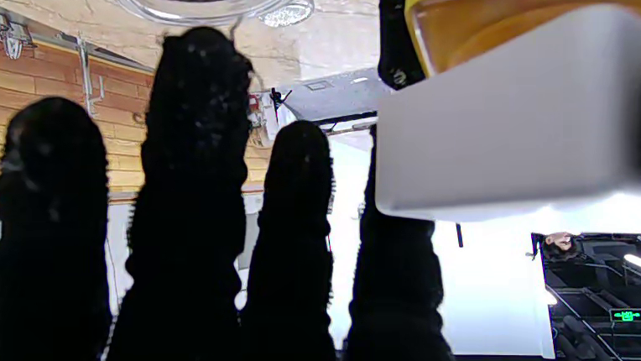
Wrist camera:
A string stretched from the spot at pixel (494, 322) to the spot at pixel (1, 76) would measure 439.4 centimeters.
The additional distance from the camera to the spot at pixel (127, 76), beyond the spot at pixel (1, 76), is 25.9 centimeters.
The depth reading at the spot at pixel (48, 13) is 48.6 centimeters.
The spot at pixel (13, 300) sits 7.6 centimeters from the camera.
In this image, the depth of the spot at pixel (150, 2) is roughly 23.9 centimeters.
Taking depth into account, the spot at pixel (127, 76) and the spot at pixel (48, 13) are 34.5 centimeters apart.
